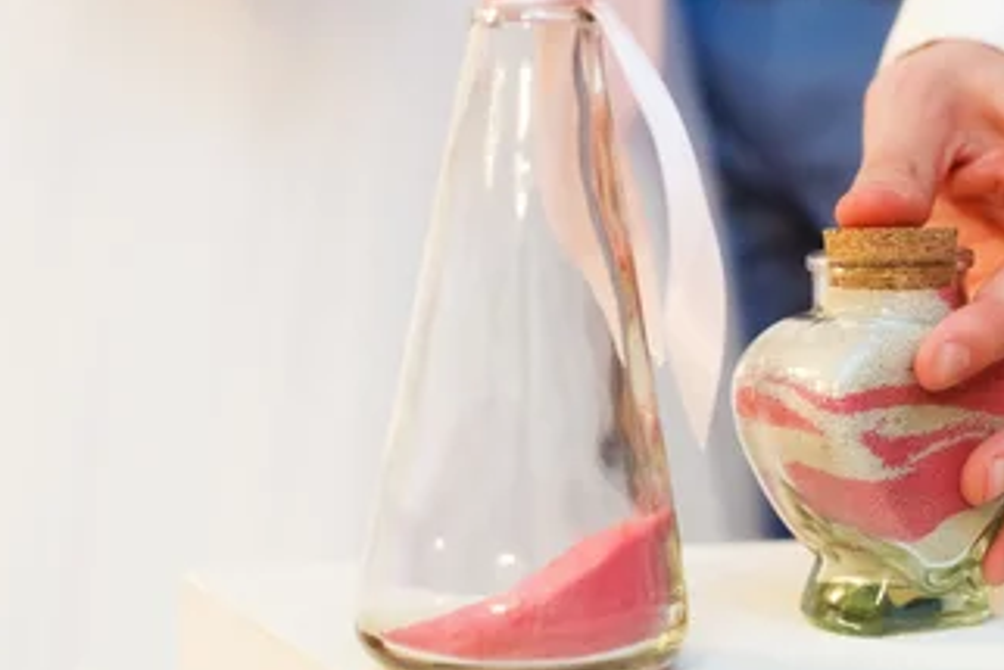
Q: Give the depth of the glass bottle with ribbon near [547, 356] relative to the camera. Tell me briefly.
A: About 94.6 cm from the camera.
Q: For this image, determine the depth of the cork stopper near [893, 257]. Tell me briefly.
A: 100.9 cm.
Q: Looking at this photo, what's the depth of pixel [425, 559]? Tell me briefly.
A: About 93.7 cm from the camera.
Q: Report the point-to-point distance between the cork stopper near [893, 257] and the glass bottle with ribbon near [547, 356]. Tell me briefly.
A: 11.8 cm or so.
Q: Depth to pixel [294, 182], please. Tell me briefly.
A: Close to 132.9 cm.
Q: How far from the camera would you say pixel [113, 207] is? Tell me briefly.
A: About 131.5 cm from the camera.
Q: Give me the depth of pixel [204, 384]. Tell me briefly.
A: 132.3 cm or so.
